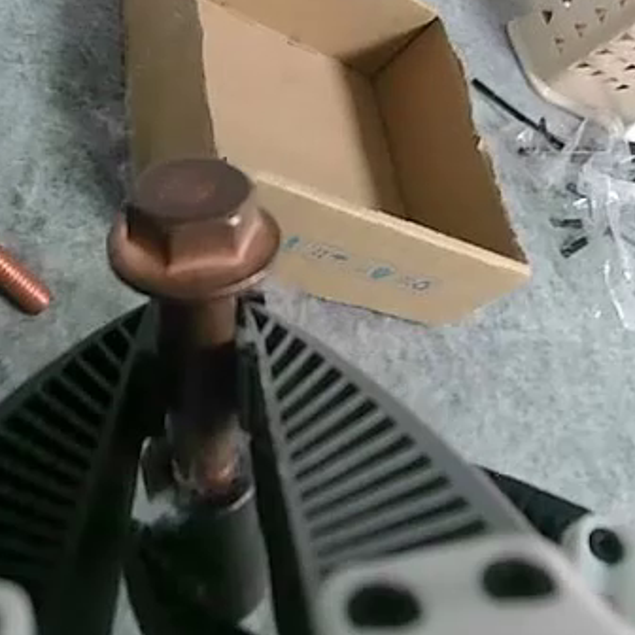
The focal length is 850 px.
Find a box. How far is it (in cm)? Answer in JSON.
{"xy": [278, 61], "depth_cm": 39.8}
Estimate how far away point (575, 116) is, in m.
0.580
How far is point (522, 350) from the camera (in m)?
0.393
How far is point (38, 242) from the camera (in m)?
0.260
